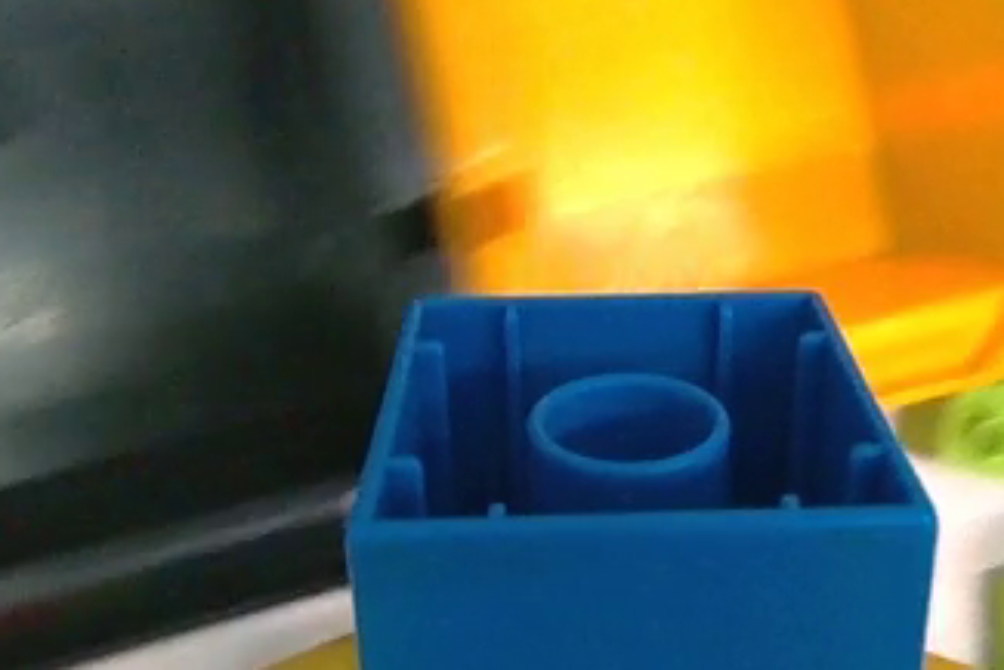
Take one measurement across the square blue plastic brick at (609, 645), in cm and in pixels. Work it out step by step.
Physical size ≈ 3.0 cm
Edge pixels: (359, 645), (922, 645)
Size in the image = 922 − 359 = 563 px
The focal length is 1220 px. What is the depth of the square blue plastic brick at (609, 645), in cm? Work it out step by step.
Distance from the camera = focal length × physical size ÷ size in the image = 1220 × 3.0 ÷ 563 = 6.5 cm
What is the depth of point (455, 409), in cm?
8.7
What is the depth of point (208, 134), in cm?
21.2
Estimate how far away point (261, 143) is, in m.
0.21
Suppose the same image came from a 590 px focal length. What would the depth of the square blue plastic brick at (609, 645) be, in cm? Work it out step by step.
Distance from the camera = focal length × physical size ÷ size in the image = 590 × 3.0 ÷ 563 = 3.1 cm
